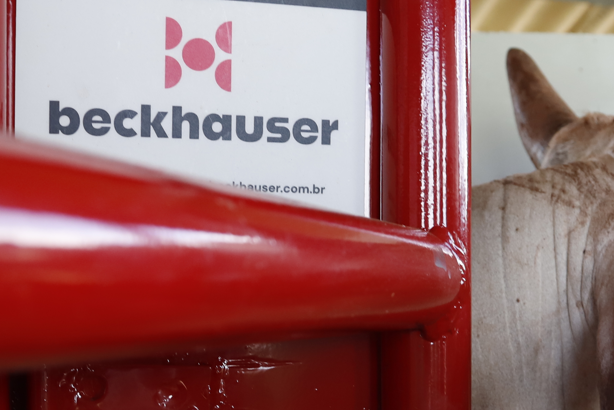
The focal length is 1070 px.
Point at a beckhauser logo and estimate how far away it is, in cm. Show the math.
Position in the image: (192, 124)
Edges: (50, 117), (337, 131)
Size in the image = √((337 − 50)² + (131 − 117)²) = 287 px
Actual size ≈ 12.5 cm
Depth = focal length × actual size / size in the image = 1070 × 12.5 / 287 = 46.6 cm
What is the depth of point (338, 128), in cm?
47.9
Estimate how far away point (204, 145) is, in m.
0.466
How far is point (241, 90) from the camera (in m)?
0.468
